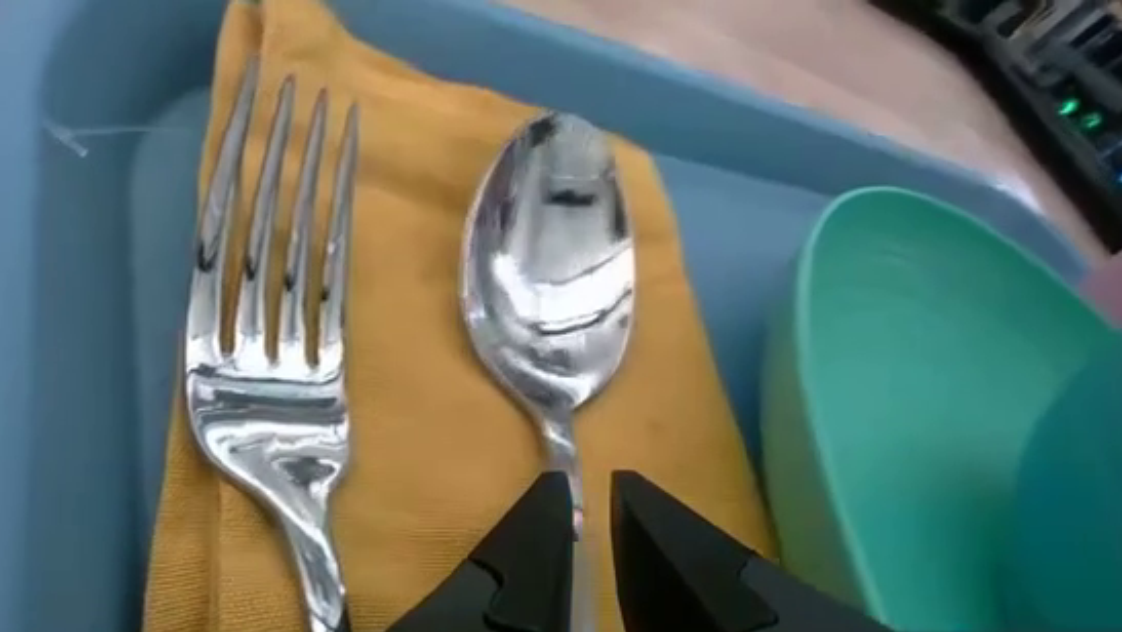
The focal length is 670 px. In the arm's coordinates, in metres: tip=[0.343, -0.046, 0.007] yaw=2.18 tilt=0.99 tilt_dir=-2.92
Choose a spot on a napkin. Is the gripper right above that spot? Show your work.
Napkin: pixel (415, 390)
Spot straight below the gripper: (542, 516)
Gap right in the image ≈ -0.025 m
Gap up in the image ≈ 0.020 m
Image right, in the arm's axes = (cos(yaw), sin(yaw)) = (cos(2.18), sin(2.18)) = (-0.572, 0.820)
Image up, in the arm's axes = (-sin(yaw), cos(yaw)) = (-0.820, -0.572)
Move = gap right × image right + gap up × image up = -0.025 × (-0.572, 0.820) + 0.020 × (-0.820, -0.572) = (-0.002, -0.032) m
Goal = tip + move = (0.343, -0.046) + (-0.002, -0.032) = (0.341, -0.078) m
Distance to move = √((-0.002)² + (-0.032)²) = 0.032 m
Lined up (within 0.02 m)? 0.032 ≥ 0.02, so no
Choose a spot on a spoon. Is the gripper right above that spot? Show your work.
Spoon: pixel (548, 267)
Spot straight below the gripper: (542, 516)
Gap right in the image ≈ -0.003 m
Gap up in the image ≈ 0.051 m
Image right, in the arm's axes = (cos(yaw), sin(yaw)) = (cos(2.18), sin(2.18)) = (-0.572, 0.820)
Image up, in the arm's axes = (-sin(yaw), cos(yaw)) = (-0.820, -0.572)
Move = gap right × image right + gap up × image up = -0.003 × (-0.572, 0.820) + 0.051 × (-0.820, -0.572) = (-0.040, -0.032) m
Goal = tip + move = (0.343, -0.046) + (-0.040, -0.032) = (0.303, -0.078) m
Distance to move = √((-0.040)² + (-0.032)²) = 0.051 m
Lined up (within 0.02 m)? 0.051 ≥ 0.02, so no
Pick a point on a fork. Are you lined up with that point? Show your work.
Fork: pixel (271, 397)
Spot straight below the gripper: (542, 516)
Gap right in the image ≈ -0.050 m
Gap up in the image ≈ 0.010 m
Image right, in the arm's axes = (cos(yaw), sin(yaw)) = (cos(2.18), sin(2.18)) = (-0.572, 0.820)
Image up, in the arm's axes = (-sin(yaw), cos(yaw)) = (-0.820, -0.572)
Move = gap right × image right + gap up × image up = -0.050 × (-0.572, 0.820) + 0.010 × (-0.820, -0.572) = (0.020, -0.047) m
Goal = tip + move = (0.343, -0.046) + (0.020, -0.047) = (0.363, -0.093) m
Distance to move = √(0.020² + (-0.047)²) = 0.051 m
Lined up (within 0.02 m)? 0.051 ≥ 0.02, so no
